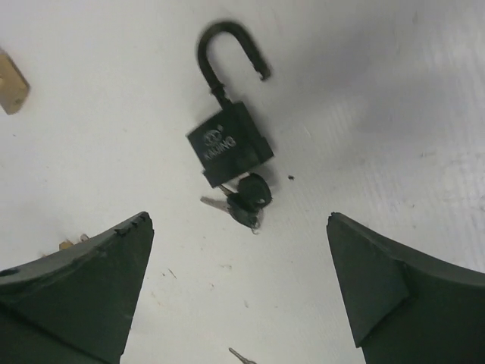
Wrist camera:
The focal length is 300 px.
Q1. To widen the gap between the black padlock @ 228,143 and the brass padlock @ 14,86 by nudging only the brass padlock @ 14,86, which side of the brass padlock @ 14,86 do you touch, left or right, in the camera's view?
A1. Right.

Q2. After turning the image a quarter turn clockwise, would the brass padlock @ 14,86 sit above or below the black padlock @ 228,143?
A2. Above.

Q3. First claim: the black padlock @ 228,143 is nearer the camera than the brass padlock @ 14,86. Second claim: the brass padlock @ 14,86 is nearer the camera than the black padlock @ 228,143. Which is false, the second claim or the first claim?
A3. The second claim.

